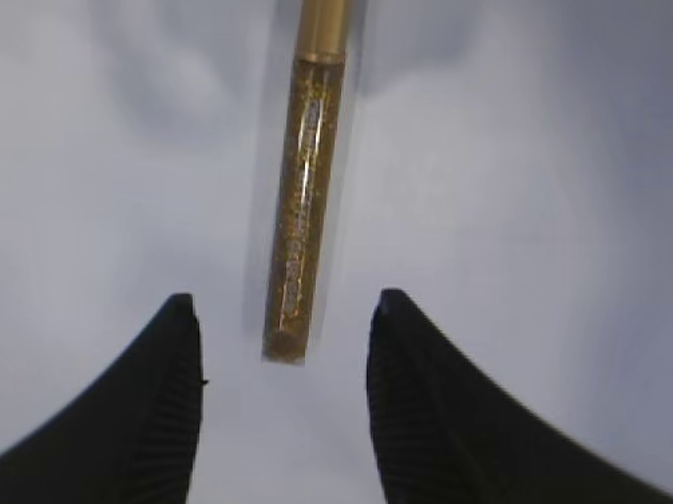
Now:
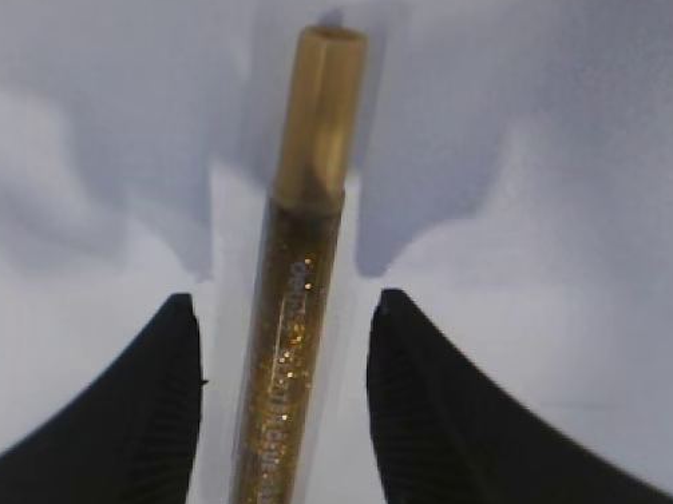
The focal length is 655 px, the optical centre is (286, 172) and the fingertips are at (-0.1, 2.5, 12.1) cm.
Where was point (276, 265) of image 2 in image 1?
[297, 105]
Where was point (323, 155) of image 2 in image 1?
[330, 20]
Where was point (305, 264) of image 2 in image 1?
[318, 101]
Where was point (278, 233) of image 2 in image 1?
[299, 78]
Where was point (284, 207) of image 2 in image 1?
[303, 59]
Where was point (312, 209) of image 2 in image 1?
[323, 60]
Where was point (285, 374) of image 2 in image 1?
[303, 193]
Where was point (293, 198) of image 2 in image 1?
[310, 52]
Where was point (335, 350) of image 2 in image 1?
[344, 180]
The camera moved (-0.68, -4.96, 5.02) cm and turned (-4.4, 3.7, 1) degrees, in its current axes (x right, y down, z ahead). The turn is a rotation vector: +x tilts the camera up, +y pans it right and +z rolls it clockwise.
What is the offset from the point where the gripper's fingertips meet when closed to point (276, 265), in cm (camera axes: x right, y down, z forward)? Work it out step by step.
Match in image 1: (297, 105)
Lens distortion: small
Without the rotation = (297, 105) rotated by (4.4, -3.7, -1) degrees = (253, 54)
Parallax in y = 54 - 265 = -211 px
Pixels from centre = 54 - 172 = -118 px
Depth = (focal length * move down - pixels from centre * move ahead) / parallax = (655 * (-4.96) - (-118) * 5.02) / (-211) = (-3248.8 - (-592.36)) / (-211) = -2656.44 / (-211) = 12.6 cm
Right of the camera = (x - centre x) * depth / focal length = (276 - 286) * 12.6 / 655 = -0.2 cm
Down from the camera = (y - centre y) * depth / focal length = (265 - 172) * 12.6 / 655 = 1.8 cm
From the fingertips = (right, down, depth) - fingertips = (-0.2, 1.8, 12.6) - (-0.1, 2.5, 12.1) = (-0.1, -0.7, 0.5) cm
Would the fingertips close on that exact spot? maybe
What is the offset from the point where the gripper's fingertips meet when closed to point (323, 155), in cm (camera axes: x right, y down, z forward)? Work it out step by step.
Match in image 1: (330, 20)
Lens distortion: small
Without the rotation = (330, 20) rotated by (4.4, -3.7, -1) degrees = (285, -34)
Parallax in y = -34 - 155 = -189 px
Pixels from centre = -34 - 172 = -206 px
Depth = (focal length * move down - pixels from centre * move ahead) / parallax = (655 * (-4.96) - (-206) * 5.02) / (-189) = (-3248.8 - (-1034.12)) / (-189) = -2214.68 / (-189) = 11.7 cm
Right of the camera = (x - centre x) * depth / focal length = (323 - 286) * 11.7 / 655 = 0.7 cm
Down from the camera = (y - centre y) * depth / focal length = (155 - 172) * 11.7 / 655 = -0.3 cm
From the fingertips = (right, down, depth) - fingertips = (0.7, -0.3, 11.7) - (-0.1, 2.5, 12.1) = (0.8, -2.8, -0.4) cm
Would the fingertips close on that exact spot? no
